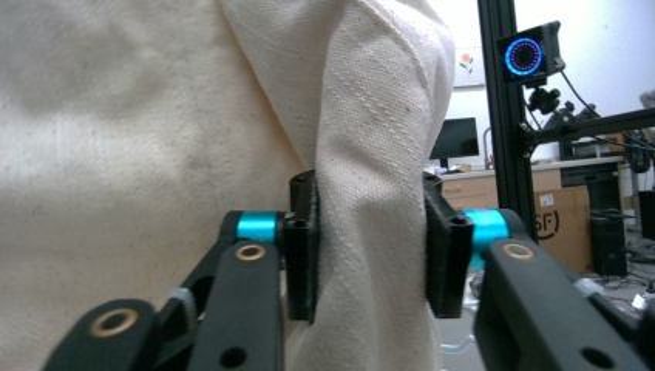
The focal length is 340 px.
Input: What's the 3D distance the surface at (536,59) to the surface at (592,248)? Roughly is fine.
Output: 2.5 m.
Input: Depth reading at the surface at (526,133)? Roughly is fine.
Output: 1.1 m.
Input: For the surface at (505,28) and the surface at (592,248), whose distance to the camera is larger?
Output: The surface at (592,248).
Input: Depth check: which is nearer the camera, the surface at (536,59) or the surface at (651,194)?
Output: The surface at (536,59).
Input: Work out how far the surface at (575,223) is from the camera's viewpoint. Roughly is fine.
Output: 2.6 m.
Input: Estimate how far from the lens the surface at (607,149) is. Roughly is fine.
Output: 3.4 m.
